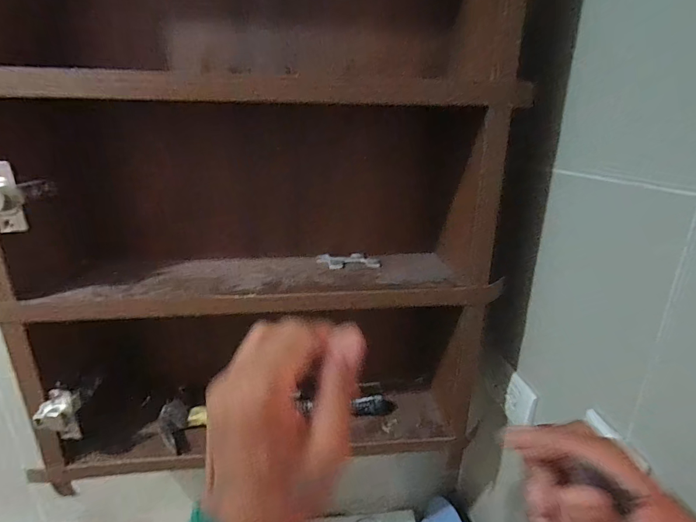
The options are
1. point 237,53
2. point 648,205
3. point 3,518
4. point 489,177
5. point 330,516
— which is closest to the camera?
point 648,205

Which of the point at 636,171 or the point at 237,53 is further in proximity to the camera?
the point at 237,53

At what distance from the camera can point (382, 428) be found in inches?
19.89

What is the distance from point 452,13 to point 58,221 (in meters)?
0.507

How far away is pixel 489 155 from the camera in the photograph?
382 millimetres

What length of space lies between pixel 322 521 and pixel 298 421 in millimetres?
613

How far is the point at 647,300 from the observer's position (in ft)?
1.100

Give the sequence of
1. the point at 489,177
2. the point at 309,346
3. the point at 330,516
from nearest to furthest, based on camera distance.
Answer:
the point at 309,346
the point at 489,177
the point at 330,516

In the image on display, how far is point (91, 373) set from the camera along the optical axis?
0.481 m

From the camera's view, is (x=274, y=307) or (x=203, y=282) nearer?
(x=274, y=307)

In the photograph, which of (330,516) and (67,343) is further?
(330,516)

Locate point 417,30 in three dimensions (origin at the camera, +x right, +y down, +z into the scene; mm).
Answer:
(77, -255, 429)

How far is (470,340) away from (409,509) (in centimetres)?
44.7

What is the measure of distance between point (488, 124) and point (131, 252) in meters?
0.452

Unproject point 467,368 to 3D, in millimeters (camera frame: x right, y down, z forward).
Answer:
(143, 129, 466)

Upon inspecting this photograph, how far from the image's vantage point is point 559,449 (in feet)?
0.638

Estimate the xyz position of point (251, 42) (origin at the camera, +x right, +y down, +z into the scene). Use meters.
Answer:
(-0.108, -0.245, 0.435)

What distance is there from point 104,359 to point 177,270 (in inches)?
5.98

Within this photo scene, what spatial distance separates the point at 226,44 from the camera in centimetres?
43.2

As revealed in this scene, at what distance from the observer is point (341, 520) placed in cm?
69.4

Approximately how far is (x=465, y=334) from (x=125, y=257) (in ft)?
1.433

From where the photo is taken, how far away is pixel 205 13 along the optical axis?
41.8cm

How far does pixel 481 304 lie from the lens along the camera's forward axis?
0.432 meters
